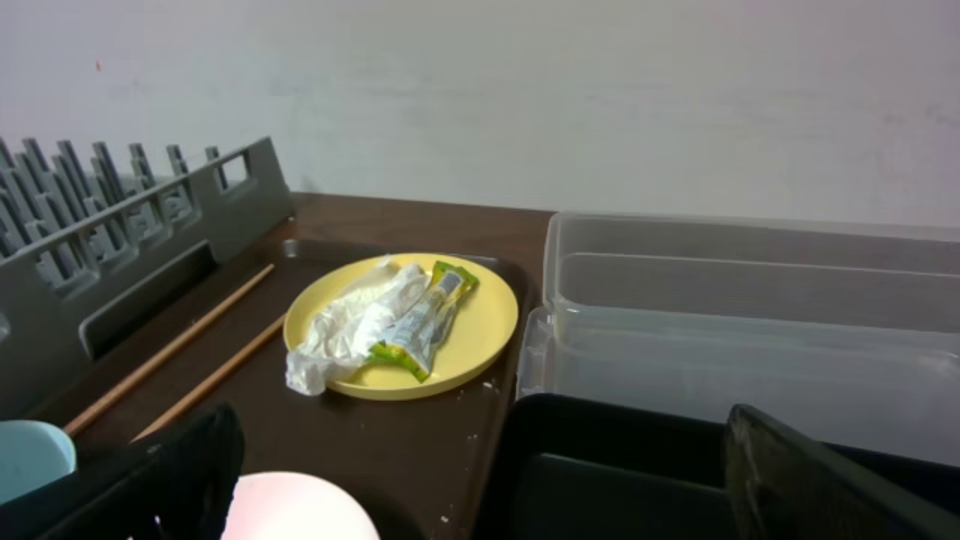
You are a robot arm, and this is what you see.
### For the blue bowl near [38, 452], the stationary target, which direction must the yellow plate near [485, 323] be moved horizontally in the image?
Left

### Looking from the yellow plate near [485, 323] in the image, is the blue bowl near [38, 452] up or down?
Down

### Would carrying the yellow plate near [485, 323] to the blue bowl near [38, 452] move it farther from the camera or closer to the camera?
Closer

